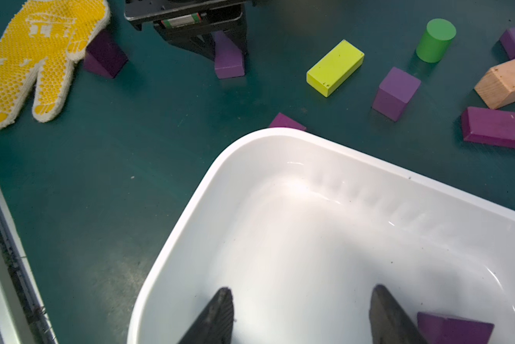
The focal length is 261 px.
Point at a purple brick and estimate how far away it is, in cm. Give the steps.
Location: (103, 55)
Opposite edges: (92, 72), (116, 43)
Size in pixels = sqrt((116 - 92)**2 + (72 - 43)**2) = 38 px
Actual size ~ 4.0 cm
Depth = focal length * actual size / size in pixels = 261 * 4.0 / 38 = 27.5 cm
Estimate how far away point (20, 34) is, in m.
0.320
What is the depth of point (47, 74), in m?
0.288
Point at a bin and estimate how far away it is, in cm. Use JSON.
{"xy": [287, 138], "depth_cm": 18.7}
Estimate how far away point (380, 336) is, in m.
0.087
